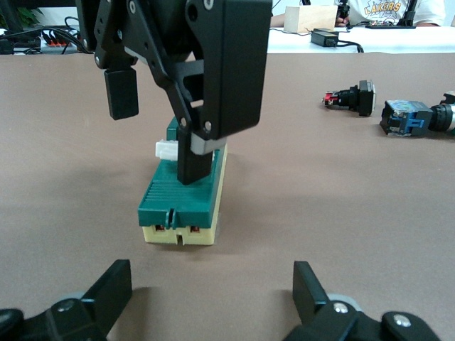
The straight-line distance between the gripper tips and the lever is 3 inches.
